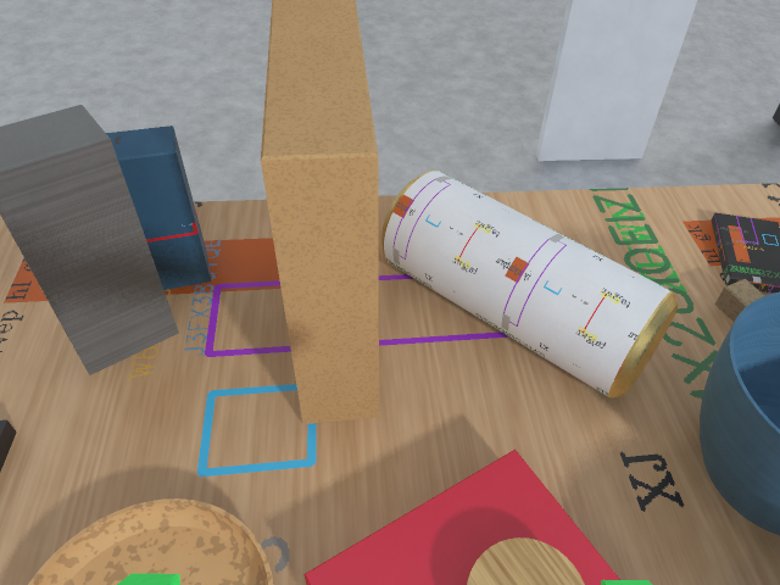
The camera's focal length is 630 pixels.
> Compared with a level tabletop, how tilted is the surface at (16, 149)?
about 0°
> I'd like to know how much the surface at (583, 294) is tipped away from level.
about 30°
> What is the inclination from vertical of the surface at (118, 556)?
about 90°
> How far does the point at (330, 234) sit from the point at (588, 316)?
about 11.7 cm
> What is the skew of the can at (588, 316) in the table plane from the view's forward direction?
about 50°
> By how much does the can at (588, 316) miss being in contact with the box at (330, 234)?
about 0.9 cm
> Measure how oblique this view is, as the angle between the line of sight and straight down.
about 44°
